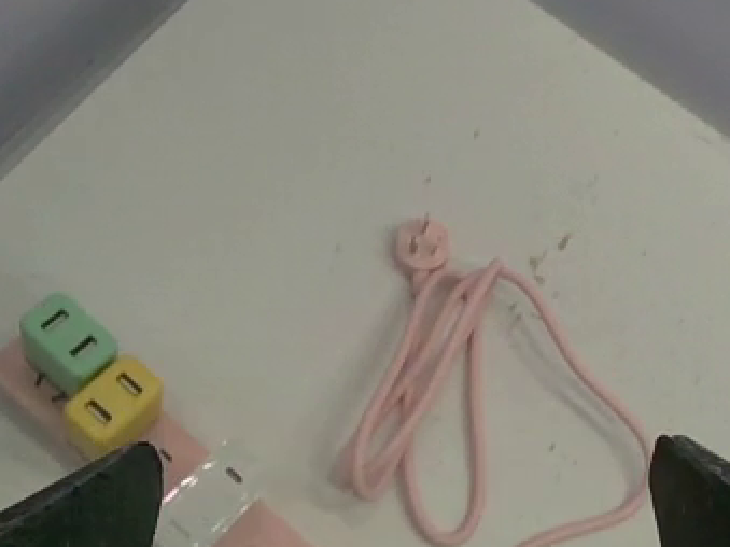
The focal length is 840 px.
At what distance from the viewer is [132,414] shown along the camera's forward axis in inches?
15.03

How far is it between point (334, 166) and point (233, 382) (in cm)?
16.7

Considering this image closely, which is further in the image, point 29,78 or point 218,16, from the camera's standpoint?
point 218,16

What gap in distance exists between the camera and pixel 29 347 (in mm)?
396

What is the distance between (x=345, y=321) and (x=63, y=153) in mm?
192

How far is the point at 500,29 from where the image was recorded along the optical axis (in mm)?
673

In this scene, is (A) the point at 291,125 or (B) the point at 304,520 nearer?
(B) the point at 304,520

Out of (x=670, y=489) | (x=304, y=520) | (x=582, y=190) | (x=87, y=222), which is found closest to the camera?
(x=670, y=489)

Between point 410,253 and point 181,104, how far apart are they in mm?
173

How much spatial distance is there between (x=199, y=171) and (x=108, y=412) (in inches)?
7.88

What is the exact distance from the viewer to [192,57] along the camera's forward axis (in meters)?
0.57

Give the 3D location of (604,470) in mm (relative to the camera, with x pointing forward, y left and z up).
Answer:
(518, -152, -126)

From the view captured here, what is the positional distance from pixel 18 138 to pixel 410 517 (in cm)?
32.2

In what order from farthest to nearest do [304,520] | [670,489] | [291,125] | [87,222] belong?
[291,125]
[87,222]
[304,520]
[670,489]

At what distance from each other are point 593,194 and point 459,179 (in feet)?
0.36

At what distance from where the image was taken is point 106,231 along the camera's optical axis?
500mm

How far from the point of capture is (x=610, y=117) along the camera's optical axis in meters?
0.67

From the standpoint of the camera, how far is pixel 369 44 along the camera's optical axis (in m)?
0.62

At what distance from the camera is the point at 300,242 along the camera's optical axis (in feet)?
1.74

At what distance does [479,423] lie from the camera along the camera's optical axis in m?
0.50

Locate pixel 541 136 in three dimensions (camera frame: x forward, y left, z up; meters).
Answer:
(0.634, -0.135, 0.104)

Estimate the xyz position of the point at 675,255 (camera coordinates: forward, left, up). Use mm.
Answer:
(619, -236, 14)

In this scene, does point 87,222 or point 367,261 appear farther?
point 367,261
